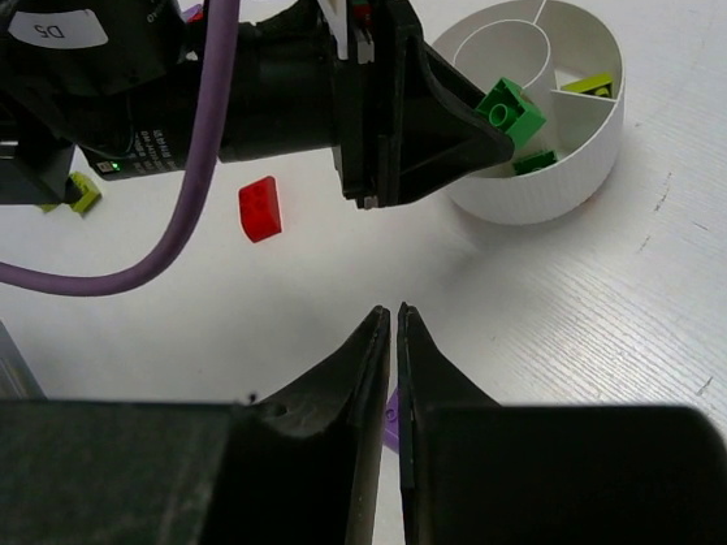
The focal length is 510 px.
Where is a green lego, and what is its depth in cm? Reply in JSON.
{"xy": [513, 113], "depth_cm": 29.0}
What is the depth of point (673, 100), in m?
0.399
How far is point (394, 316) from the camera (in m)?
0.417
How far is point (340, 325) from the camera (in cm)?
42.6
